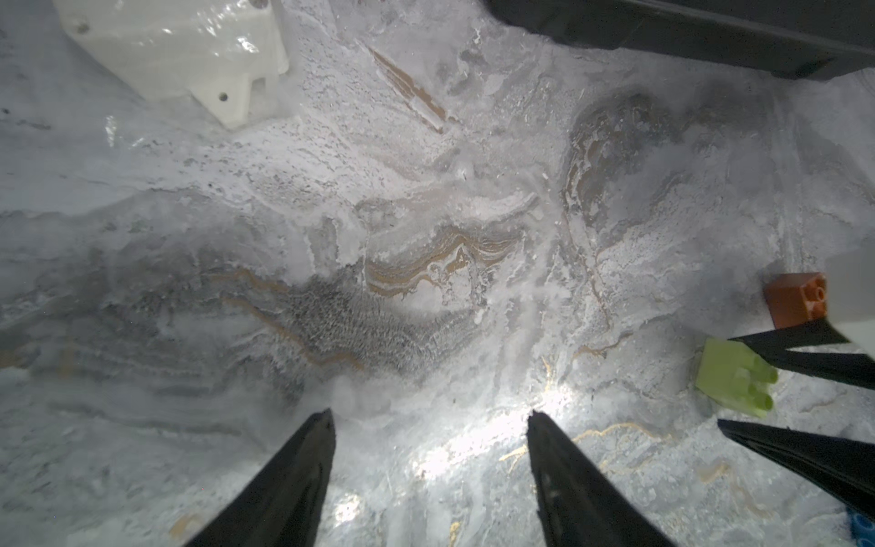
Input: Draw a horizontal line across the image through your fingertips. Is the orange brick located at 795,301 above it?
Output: Yes
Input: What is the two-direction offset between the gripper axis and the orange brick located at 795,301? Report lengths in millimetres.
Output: Right by 248 millimetres, down by 30 millimetres
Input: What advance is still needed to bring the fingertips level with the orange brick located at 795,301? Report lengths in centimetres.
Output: 11.1 centimetres
